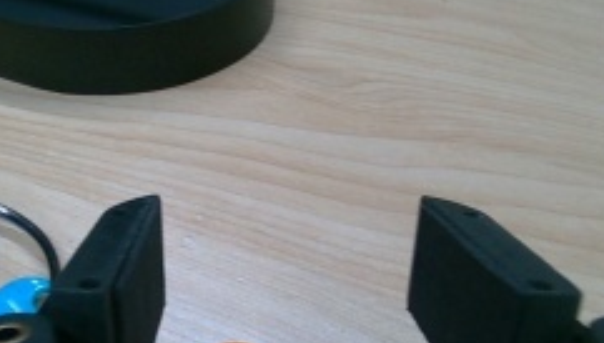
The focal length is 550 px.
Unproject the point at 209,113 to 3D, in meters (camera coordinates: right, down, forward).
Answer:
(-0.038, -0.023, 0.219)

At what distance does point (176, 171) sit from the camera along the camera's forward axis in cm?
19.3

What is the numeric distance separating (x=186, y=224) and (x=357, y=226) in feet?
0.184

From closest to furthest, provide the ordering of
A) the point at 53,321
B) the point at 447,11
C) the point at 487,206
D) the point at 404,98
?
the point at 53,321 → the point at 487,206 → the point at 404,98 → the point at 447,11

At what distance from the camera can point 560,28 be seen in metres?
0.295

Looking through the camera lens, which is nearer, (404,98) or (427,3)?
(404,98)

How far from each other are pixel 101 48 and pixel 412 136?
12.5 cm

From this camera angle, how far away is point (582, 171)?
21.3cm

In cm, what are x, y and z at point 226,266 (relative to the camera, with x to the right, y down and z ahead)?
(-2.3, 2.9, 16.4)

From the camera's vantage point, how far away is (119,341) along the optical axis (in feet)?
0.224

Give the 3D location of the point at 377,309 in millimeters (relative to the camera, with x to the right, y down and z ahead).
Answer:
(21, 40, 158)

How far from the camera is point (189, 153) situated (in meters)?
0.200

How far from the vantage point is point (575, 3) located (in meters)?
0.317

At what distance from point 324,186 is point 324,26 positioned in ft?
0.372

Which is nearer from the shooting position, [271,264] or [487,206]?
[271,264]

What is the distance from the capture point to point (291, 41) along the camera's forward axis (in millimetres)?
265

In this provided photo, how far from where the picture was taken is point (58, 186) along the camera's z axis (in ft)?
0.597

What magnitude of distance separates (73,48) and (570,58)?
222 millimetres

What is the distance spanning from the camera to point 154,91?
0.227 meters

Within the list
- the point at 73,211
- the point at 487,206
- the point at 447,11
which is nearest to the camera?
the point at 73,211

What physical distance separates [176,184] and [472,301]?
127mm
